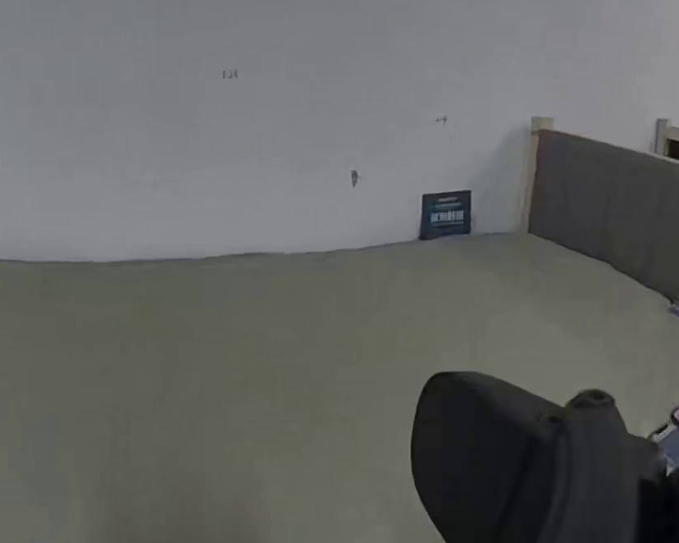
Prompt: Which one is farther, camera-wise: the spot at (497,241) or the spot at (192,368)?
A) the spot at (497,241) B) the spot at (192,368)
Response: A

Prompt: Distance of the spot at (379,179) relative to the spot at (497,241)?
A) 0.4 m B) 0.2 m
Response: A

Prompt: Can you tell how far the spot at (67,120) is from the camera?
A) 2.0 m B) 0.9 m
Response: B

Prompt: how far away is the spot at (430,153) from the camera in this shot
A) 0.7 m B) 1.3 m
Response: B

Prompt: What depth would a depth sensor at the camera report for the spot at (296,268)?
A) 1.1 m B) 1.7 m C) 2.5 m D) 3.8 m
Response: A

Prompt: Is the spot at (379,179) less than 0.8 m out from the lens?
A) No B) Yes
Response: A

